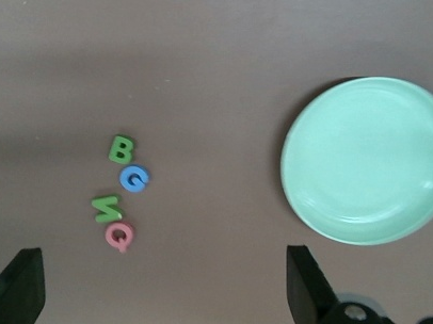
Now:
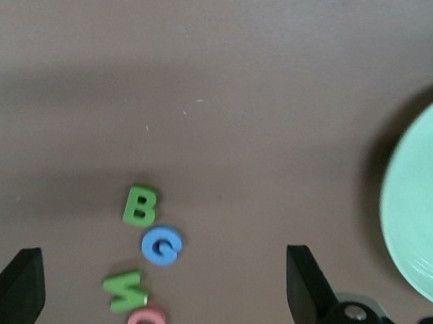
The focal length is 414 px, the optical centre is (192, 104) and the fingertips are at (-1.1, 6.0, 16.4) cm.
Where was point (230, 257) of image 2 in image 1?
[181, 191]
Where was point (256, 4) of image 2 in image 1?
[211, 17]
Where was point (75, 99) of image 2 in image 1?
[82, 73]
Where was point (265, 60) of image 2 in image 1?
[214, 56]
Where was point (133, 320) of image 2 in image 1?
[110, 229]
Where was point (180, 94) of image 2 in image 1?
[155, 75]
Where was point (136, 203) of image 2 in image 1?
[119, 147]
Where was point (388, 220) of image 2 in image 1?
[286, 171]
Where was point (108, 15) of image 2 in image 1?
[109, 17]
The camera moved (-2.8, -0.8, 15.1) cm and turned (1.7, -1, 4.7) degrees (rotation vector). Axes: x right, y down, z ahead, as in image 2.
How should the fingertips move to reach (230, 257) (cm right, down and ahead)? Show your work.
In image 1: (181, 191)
Lens distortion: small
Without the rotation = (181, 191) rotated by (-1.7, 1, -4.7) degrees = (196, 204)
Parallax in y = 204 - 257 = -53 px
Pixels from centre = 204 - 104 = 100 px
Depth = (focal length * move down - pixels from centre * move ahead) / parallax = (414 * (-0.8) - 100 * 15.1) / (-53) = (-331.2 - 1510) / (-53) = -1841.2 / (-53) = 34.7 cm
Right of the camera = (x - centre x) * depth / focal length = (230 - 192) * 34.7 / 414 = 3.2 cm
Down from the camera = (y - centre y) * depth / focal length = (257 - 104) * 34.7 / 414 = 12.8 cm
From the fingertips = (right, down, depth) - fingertips = (3.2, 12.8, 34.7) - (-1.1, 6.0, 16.4) = (4.3, 6.8, 18.3) cm
Between the fingers? no
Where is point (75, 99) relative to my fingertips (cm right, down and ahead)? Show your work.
In image 1: (82, 73)
Lens distortion: small
Without the rotation = (82, 73) rotated by (-1.7, 1, -4.7) degrees = (88, 94)
Parallax in x = 88 - 75 = 13 px
Pixels from centre = 88 - 192 = -104 px
Depth = (focal length * move right - pixels from centre * move ahead) / parallax = (414 * (-2.8) - (-104) * 15.1) / 13 = (-1159.2 - (-1570.4)) / 13 = 411.2 / 13 = 31.6 cm
Right of the camera = (x - centre x) * depth / focal length = (75 - 192) * 31.6 / 414 = -8.9 cm
Down from the camera = (y - centre y) * depth / focal length = (99 - 104) * 31.6 / 414 = -0.4 cm
From the fingertips = (right, down, depth) - fingertips = (-8.9, -0.4, 31.6) - (-1.1, 6.0, 16.4) = (-7.8, -6.4, 15.2) cm
Between the fingers? no
